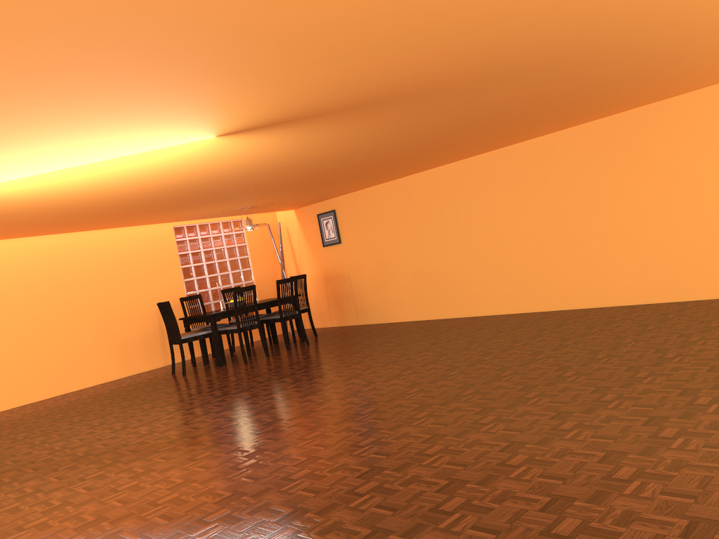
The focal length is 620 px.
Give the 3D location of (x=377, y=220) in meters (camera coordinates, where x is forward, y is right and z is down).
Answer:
(7.74, 0.22, -0.61)

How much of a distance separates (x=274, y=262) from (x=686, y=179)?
5555 mm

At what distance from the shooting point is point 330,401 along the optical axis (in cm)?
403

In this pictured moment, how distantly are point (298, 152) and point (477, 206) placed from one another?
108 inches

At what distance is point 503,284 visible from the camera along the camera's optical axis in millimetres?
6593

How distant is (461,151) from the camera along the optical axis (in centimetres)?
609

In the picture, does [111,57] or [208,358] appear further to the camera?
[208,358]

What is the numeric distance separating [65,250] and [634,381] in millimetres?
6148

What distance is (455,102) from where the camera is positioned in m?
3.82

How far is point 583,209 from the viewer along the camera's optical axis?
586cm

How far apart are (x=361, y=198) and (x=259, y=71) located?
5.34 metres

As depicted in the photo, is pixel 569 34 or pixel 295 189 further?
pixel 295 189

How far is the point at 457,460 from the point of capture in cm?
254

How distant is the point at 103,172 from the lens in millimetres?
3966

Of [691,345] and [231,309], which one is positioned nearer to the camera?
[691,345]

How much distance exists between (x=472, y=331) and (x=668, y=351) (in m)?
2.31

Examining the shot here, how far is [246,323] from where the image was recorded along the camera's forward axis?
22.0 ft

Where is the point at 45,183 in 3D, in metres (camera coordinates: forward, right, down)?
(3.96, -2.00, -0.55)

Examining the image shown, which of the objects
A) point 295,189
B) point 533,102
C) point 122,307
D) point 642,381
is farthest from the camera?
point 122,307

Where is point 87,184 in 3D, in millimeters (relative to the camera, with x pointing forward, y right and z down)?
(4230, -1848, -579)

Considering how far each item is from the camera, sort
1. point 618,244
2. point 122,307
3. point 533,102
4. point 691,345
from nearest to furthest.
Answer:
point 691,345
point 533,102
point 618,244
point 122,307

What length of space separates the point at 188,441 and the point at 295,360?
250 cm

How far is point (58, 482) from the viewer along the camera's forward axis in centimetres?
332
